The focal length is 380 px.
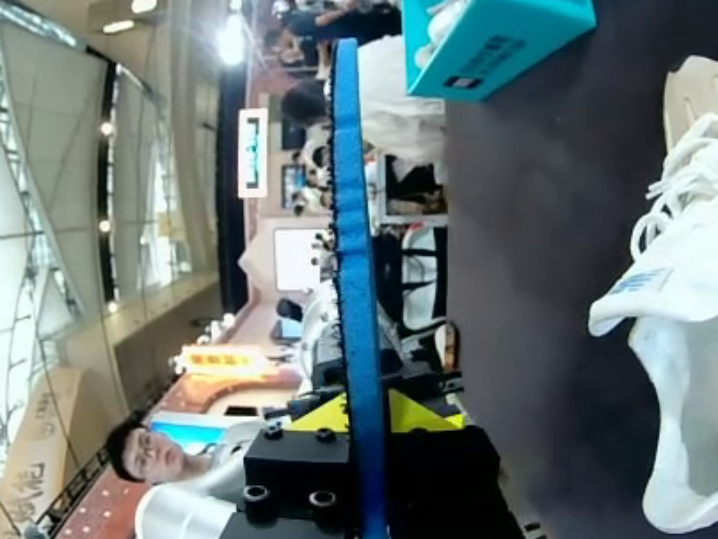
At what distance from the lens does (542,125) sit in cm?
42.2

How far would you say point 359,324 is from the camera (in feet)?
0.275

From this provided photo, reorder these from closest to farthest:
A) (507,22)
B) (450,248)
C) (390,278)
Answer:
(507,22) < (450,248) < (390,278)

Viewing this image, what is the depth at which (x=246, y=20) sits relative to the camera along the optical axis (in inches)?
187.44

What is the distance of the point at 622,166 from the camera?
11.21 inches

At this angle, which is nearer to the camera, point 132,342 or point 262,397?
point 262,397

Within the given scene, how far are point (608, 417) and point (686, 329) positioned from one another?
208 mm

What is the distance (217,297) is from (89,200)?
10.166ft

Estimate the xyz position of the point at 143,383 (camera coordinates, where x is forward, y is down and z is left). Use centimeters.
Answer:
(522.3, 189.2, 355.1)

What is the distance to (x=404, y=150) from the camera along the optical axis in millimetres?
1179

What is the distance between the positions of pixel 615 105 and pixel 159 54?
646.9 centimetres

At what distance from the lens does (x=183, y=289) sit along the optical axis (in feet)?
20.756

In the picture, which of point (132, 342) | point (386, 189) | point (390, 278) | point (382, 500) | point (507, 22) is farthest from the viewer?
point (132, 342)

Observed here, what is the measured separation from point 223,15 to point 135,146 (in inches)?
100.53

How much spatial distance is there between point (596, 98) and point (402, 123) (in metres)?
0.842

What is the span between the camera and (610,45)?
0.851 feet

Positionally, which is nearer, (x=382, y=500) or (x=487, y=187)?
(x=382, y=500)

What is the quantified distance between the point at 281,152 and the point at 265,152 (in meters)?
0.295

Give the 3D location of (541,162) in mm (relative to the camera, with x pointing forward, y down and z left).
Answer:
(443, -141, -242)

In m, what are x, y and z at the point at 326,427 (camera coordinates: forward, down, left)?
(0.086, 0.039, 0.008)

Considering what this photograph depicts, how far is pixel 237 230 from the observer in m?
6.406

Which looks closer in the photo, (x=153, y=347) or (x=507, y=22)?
(x=507, y=22)

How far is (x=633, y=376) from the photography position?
27.9 cm
